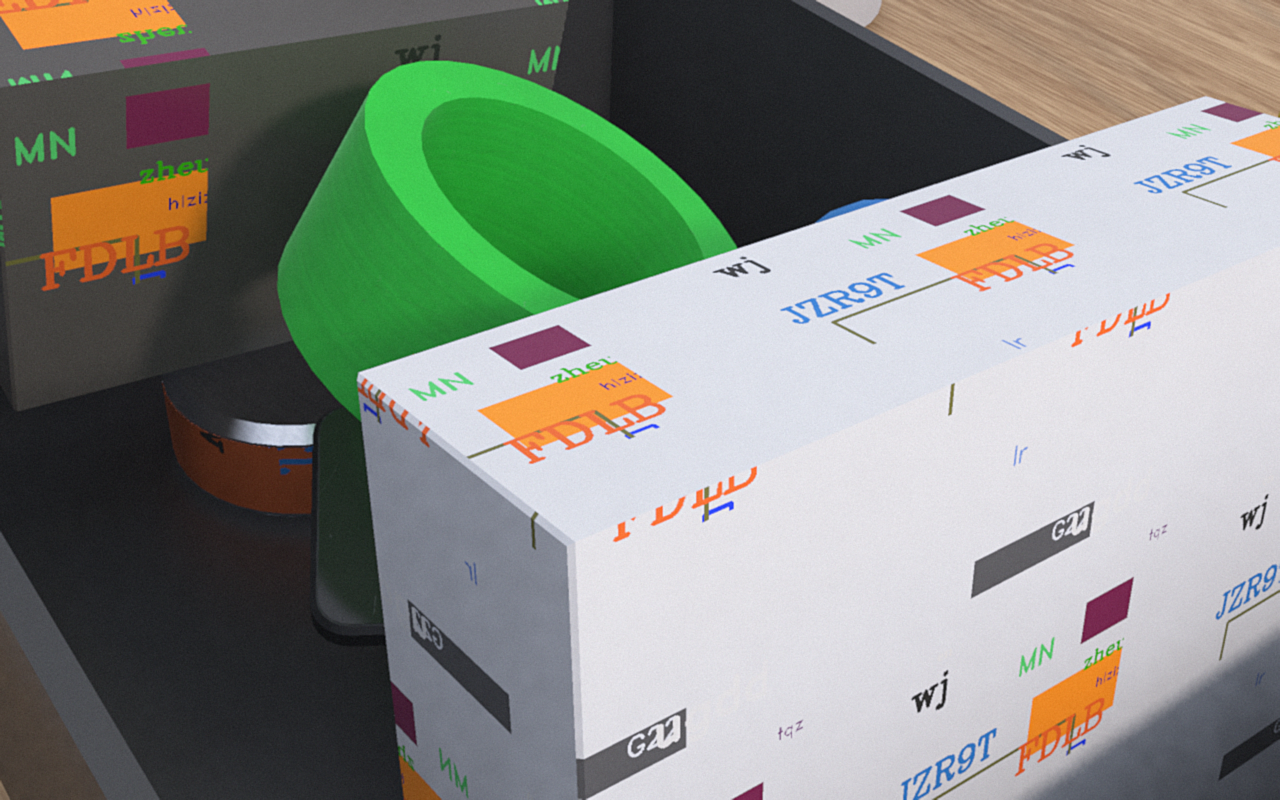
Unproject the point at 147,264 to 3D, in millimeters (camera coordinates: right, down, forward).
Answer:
(-126, -35, 414)

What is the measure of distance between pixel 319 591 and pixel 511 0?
16.7 cm

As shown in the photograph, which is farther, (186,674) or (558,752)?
(186,674)

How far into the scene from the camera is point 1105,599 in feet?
0.982

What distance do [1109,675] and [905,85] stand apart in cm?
22.4

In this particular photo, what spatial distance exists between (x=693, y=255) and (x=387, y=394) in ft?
0.540

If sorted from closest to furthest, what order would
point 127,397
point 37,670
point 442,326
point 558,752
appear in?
point 558,752, point 37,670, point 442,326, point 127,397

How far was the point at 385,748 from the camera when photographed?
0.414 m

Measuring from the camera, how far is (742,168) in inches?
22.12

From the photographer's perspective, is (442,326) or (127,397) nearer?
(442,326)

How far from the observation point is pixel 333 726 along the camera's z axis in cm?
42.0

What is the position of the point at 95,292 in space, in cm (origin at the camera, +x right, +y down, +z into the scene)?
(-13.8, -2.7, 41.0)

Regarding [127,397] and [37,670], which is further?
[127,397]

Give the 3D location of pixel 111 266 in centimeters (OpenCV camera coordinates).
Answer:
(-13.4, -3.4, 40.8)

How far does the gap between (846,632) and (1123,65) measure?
1.889 feet

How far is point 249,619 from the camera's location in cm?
44.8

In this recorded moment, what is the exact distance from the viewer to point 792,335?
26.0 centimetres

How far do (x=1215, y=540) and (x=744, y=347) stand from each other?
11.9 cm

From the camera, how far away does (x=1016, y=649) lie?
0.941ft

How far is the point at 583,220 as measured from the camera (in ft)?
1.374

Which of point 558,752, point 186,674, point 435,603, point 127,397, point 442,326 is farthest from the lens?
point 127,397

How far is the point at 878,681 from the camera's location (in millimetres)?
264
